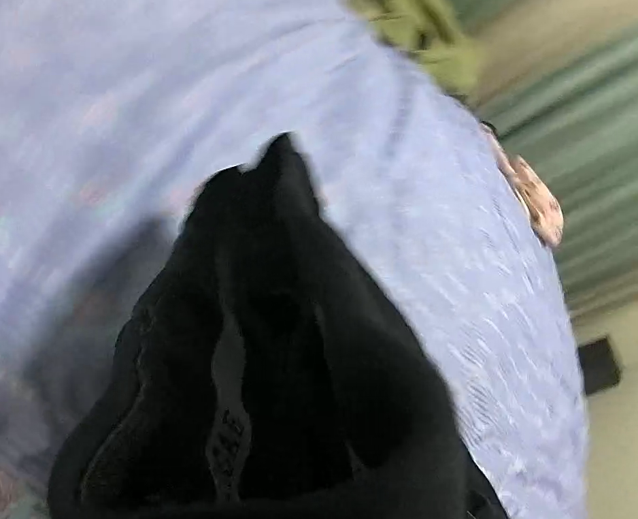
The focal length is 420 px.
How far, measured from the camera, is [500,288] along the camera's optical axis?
591mm

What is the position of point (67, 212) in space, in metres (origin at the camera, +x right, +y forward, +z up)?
(-0.128, 0.187, 0.028)

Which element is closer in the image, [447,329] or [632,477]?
[447,329]

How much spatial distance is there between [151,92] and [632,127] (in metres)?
2.22

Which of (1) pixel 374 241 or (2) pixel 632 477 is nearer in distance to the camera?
(1) pixel 374 241

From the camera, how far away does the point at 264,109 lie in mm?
336

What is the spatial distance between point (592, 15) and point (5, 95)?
213.3 cm

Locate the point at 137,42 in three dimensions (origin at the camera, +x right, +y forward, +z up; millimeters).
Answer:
(-134, 264, 168)

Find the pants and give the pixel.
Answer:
[283,402]

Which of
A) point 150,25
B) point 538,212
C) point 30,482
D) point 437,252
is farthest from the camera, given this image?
point 538,212

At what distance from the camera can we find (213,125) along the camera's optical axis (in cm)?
28.3

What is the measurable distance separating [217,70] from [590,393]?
111.71 inches

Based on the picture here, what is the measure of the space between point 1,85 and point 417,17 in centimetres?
94.3

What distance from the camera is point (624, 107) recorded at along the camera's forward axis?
1.56 meters

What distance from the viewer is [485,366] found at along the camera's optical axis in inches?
17.58

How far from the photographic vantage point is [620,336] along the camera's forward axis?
2.30 meters

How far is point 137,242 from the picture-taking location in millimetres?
207

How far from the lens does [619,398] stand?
6.668ft
